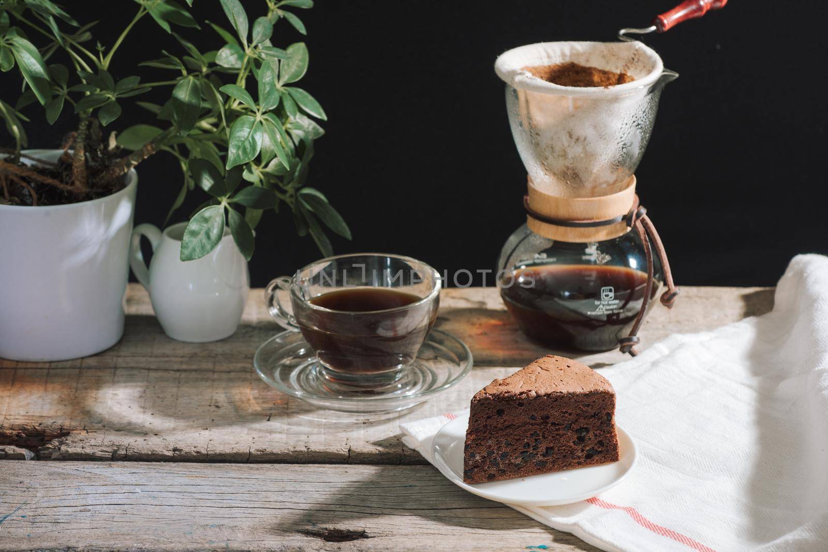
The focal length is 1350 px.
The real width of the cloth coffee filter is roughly eleven centimetres.
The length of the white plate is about eleven centimetres.
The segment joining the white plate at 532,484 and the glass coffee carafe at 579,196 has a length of twenty-two centimetres.
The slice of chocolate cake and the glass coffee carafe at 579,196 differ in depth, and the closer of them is the slice of chocolate cake.
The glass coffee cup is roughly nine centimetres across.
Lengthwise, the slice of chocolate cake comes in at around nine centimetres.
